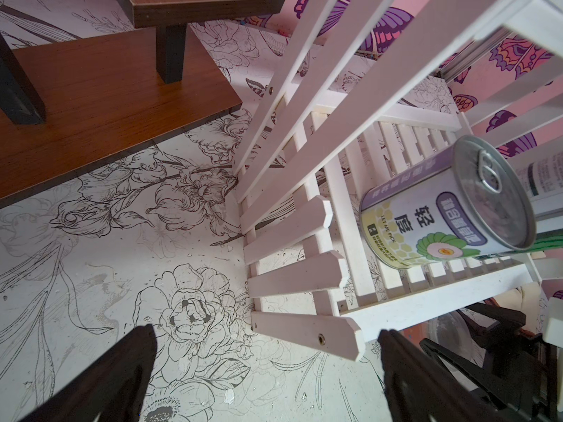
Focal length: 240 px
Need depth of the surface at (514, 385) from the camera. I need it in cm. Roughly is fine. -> about 27 centimeters
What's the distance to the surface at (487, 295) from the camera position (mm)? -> about 240 millimeters
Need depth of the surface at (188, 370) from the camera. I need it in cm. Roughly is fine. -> about 23 centimeters
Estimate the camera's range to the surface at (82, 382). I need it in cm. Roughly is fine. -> about 6 centimeters
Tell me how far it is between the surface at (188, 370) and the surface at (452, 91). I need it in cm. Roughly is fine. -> about 92 centimeters
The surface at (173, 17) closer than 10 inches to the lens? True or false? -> true
